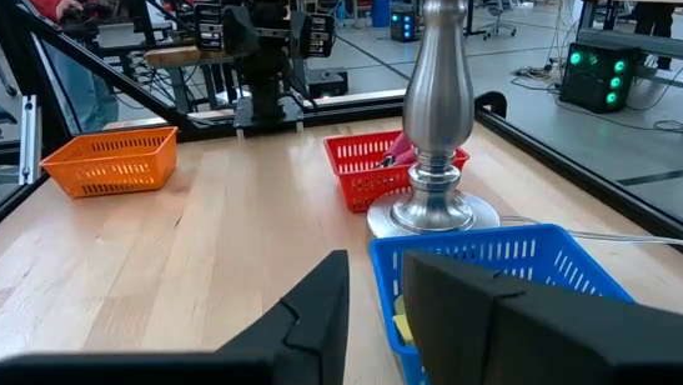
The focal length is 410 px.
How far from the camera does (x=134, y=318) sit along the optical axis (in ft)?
1.118

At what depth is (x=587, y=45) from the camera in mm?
3004

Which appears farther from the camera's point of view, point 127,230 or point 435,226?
point 127,230

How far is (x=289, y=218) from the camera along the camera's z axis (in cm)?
47.3

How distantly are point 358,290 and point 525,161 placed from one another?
34.1 centimetres

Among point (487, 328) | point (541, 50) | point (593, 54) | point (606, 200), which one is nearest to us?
point (487, 328)

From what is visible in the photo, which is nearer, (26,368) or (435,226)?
(26,368)

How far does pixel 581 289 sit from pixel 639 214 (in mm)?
187

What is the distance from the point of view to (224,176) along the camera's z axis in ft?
1.924

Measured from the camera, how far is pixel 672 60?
3079 mm

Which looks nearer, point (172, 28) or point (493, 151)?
point (493, 151)

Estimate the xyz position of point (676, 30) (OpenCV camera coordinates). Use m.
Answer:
(2.472, -1.193, 2.999)

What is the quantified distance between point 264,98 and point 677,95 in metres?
3.840

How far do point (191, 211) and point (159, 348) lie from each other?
0.717ft

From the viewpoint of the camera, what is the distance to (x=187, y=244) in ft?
1.429

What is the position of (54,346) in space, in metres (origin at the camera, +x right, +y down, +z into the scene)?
(-0.228, 0.123, 0.318)

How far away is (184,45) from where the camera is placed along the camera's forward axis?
6.433ft

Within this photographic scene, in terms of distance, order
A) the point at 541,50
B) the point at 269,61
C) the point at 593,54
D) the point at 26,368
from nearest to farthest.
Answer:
the point at 26,368 < the point at 269,61 < the point at 593,54 < the point at 541,50

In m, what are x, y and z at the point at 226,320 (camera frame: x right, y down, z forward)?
(-0.095, 0.106, 0.332)

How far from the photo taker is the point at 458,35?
0.312 metres

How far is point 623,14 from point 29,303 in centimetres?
402.0

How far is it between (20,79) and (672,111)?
3.756 meters

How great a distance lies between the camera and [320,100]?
0.845 meters
